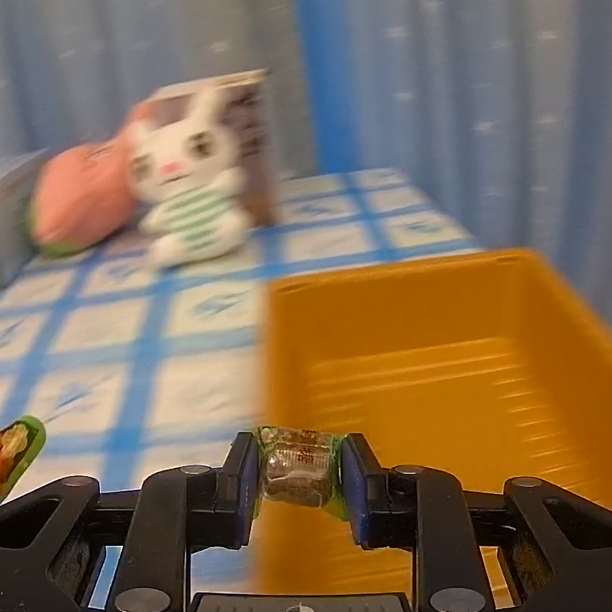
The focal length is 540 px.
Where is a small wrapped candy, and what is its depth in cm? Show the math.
Pixel: (299, 464)
Edge pixels: (300, 430), (300, 506)
Apparent size = 506 - 430 = 76 px
Physical size ≈ 1.9 cm
Depth = focal length · physical size / apparent size = 540 · 1.9 / 76 = 13.5 cm
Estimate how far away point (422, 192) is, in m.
0.843
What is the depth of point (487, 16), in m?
0.677
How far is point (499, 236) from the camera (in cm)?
85.0
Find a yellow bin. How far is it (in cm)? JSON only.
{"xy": [481, 324], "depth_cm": 41.2}
